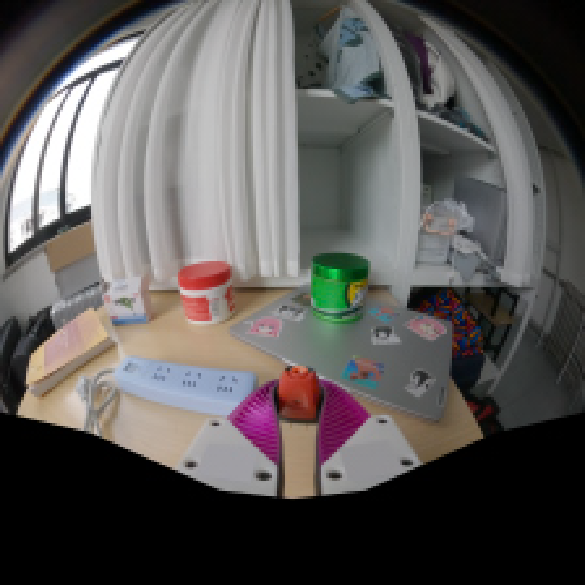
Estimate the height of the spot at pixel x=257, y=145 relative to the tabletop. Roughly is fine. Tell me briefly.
It's 296 mm up.
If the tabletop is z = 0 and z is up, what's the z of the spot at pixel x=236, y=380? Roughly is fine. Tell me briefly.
Its height is 31 mm.
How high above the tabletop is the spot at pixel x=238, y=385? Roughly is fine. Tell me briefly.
Its height is 30 mm.
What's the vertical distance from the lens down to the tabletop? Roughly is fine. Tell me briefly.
It's 204 mm up.
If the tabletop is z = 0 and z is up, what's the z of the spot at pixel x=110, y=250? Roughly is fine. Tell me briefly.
Its height is 140 mm.
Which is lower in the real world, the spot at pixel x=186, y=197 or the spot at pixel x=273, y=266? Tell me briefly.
It's the spot at pixel x=273, y=266.
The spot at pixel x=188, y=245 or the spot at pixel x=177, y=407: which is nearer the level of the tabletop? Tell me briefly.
The spot at pixel x=177, y=407 is lower.
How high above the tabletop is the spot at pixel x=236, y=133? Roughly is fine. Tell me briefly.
It's 322 mm up.
